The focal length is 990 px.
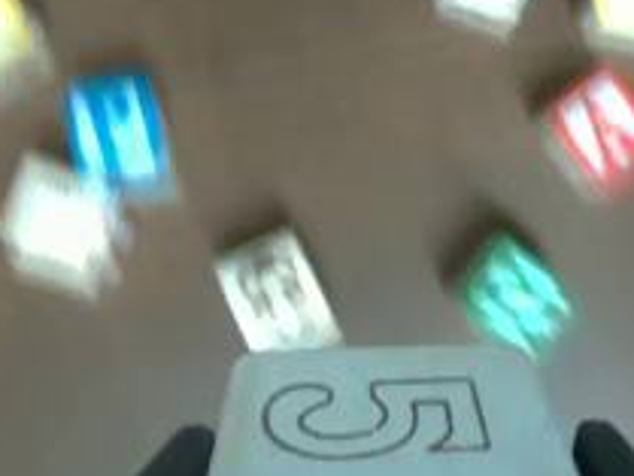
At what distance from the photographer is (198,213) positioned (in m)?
0.37

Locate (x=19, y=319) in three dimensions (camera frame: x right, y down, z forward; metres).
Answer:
(-0.108, 0.029, 0.372)

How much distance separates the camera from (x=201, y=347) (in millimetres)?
370

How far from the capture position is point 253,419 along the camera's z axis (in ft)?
0.29

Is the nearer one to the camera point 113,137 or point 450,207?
point 113,137

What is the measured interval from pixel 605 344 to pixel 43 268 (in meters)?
0.21

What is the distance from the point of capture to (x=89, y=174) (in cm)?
34.2

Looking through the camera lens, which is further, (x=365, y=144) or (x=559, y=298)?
(x=365, y=144)

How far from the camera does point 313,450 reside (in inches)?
3.34

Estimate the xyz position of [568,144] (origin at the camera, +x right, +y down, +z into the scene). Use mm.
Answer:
(88, -33, 338)

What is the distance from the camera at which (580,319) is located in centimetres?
36.8

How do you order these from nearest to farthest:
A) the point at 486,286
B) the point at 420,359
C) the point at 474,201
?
the point at 420,359, the point at 486,286, the point at 474,201

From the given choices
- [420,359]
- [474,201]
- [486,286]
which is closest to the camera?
[420,359]

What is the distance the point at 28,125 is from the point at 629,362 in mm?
241

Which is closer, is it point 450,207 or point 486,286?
point 486,286

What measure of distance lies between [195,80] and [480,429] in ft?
0.98

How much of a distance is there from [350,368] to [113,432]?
0.29 metres

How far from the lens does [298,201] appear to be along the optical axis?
37.0cm

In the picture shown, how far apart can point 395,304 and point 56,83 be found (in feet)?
0.50

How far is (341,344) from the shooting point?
0.37 metres

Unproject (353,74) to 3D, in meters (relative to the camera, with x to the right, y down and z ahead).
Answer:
(0.014, -0.062, 0.370)

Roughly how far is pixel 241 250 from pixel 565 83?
0.14 metres

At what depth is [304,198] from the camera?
1.215 ft
